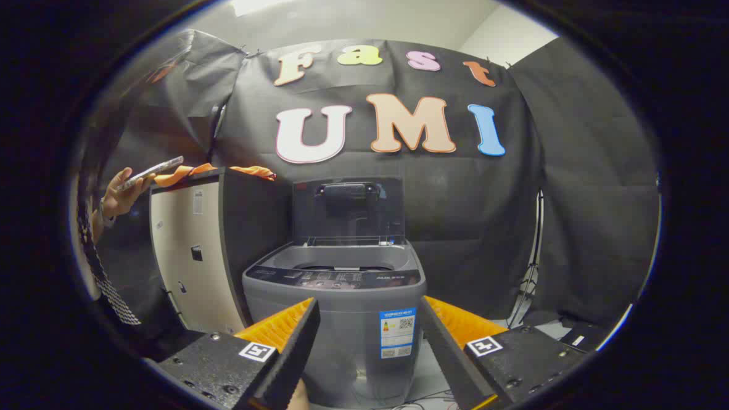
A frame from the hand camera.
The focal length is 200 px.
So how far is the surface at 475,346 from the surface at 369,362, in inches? About 14.2 inches
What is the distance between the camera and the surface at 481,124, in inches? About 29.7 inches
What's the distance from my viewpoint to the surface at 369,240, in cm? About 68.7 centimeters
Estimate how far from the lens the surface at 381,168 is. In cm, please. About 72.4 centimeters
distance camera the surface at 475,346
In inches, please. About 2.1 inches
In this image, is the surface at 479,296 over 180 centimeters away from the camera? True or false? False
